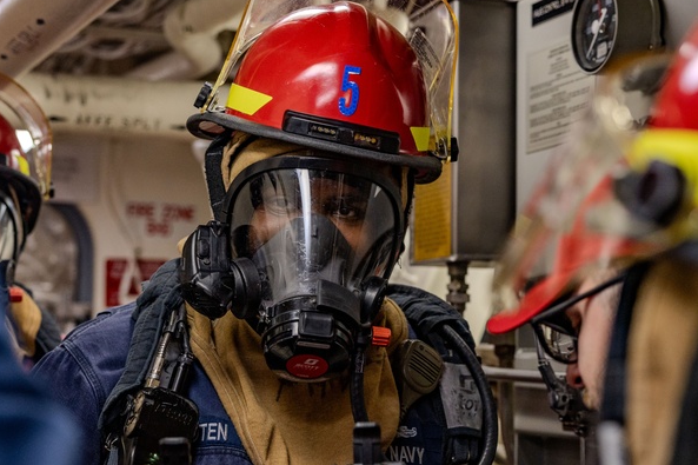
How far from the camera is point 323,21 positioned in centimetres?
209

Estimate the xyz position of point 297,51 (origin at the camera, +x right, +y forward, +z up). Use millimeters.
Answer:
(-102, 2047, 359)

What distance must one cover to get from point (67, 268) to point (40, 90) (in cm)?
196

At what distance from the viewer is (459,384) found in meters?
2.09

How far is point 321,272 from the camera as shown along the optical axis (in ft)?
6.32

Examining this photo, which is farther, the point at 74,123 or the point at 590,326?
the point at 74,123

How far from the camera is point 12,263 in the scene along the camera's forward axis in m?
3.38

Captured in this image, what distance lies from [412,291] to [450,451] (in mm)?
445

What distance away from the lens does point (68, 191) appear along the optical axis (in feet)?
25.4

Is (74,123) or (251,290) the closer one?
(251,290)

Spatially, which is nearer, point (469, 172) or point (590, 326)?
point (590, 326)

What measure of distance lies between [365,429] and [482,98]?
1489mm

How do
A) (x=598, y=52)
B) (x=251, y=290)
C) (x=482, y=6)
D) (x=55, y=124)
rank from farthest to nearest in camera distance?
(x=55, y=124)
(x=482, y=6)
(x=598, y=52)
(x=251, y=290)

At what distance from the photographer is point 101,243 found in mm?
7862

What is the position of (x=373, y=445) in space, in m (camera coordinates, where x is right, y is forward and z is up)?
(0.04, 1.60, -0.33)

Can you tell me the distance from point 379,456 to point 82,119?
16.6 ft

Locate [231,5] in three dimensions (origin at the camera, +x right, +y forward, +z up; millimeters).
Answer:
(-546, 4803, 1055)

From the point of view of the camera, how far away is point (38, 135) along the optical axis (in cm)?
365

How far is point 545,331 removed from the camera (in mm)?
2126

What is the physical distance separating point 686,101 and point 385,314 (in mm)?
1357

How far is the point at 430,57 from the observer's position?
233 cm

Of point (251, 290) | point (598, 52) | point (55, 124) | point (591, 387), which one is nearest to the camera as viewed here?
point (591, 387)

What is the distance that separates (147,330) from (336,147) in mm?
489
